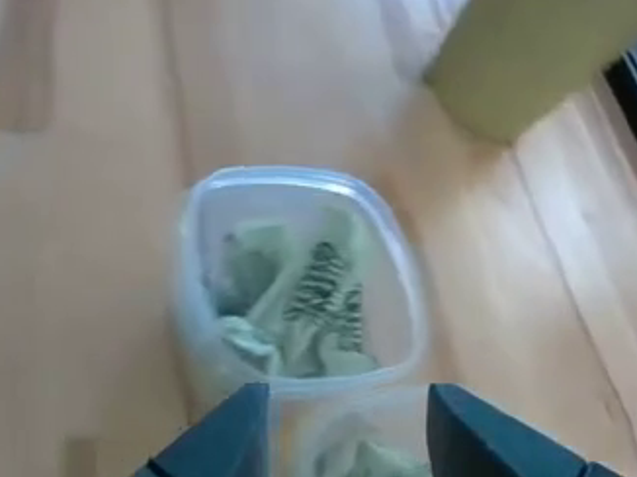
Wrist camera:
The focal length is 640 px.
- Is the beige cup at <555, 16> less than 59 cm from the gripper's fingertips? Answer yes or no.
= Yes.
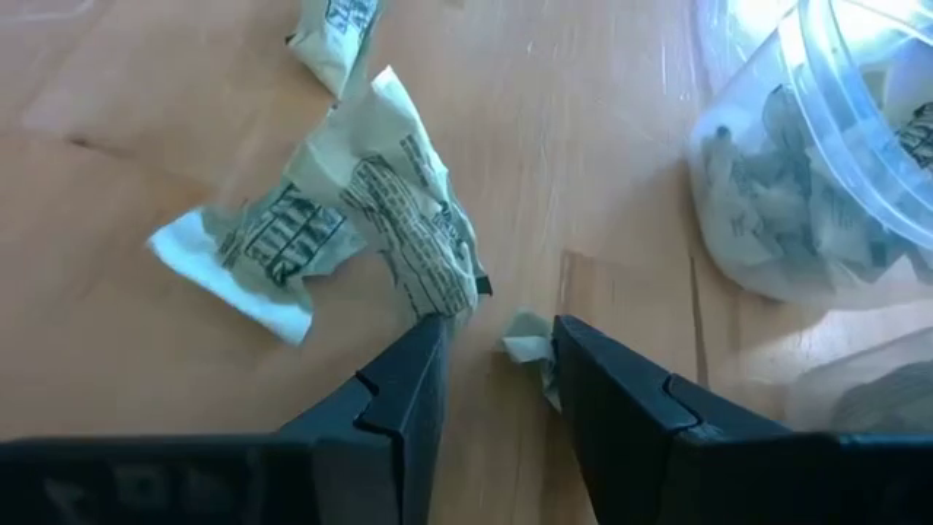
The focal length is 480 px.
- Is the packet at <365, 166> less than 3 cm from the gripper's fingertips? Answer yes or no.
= No.
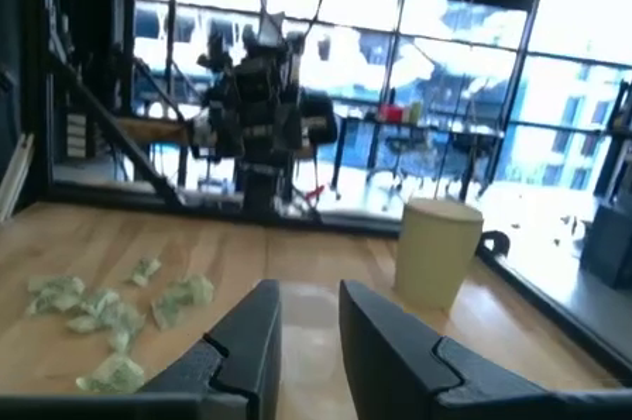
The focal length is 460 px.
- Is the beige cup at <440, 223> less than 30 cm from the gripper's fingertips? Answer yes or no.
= No.
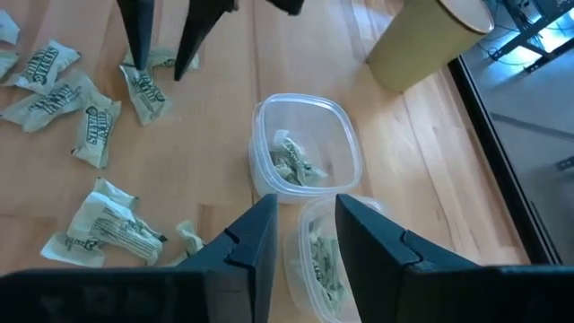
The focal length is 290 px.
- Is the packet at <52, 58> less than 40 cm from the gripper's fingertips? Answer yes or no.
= Yes.
